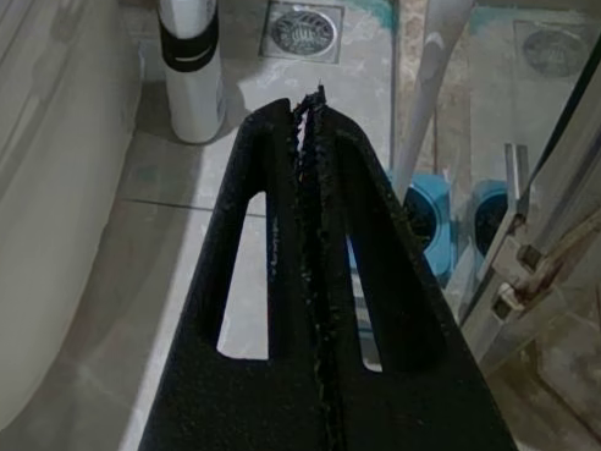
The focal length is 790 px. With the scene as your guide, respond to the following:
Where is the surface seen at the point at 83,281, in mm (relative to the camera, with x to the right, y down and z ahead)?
(-220, 56, 786)

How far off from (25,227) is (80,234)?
0.468 ft

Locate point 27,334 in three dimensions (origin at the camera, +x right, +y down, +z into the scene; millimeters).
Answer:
(-243, 96, 687)

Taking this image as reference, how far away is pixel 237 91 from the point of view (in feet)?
3.06

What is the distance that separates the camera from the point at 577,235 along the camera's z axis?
433mm

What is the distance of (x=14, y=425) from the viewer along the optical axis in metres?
0.72

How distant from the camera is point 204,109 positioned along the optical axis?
0.84 meters

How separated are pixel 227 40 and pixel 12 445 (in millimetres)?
529

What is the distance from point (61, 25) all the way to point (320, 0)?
583 mm

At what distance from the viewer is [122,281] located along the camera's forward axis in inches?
31.55

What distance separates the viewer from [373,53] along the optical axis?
3.186 feet

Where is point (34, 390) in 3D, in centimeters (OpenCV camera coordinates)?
(-25.0, 15.4, 73.2)

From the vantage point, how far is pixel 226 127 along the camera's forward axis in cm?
90.1

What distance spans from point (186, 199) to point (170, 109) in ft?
0.34

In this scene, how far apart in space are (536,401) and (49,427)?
44.1 centimetres

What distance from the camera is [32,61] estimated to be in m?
0.45

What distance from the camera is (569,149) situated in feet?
1.29
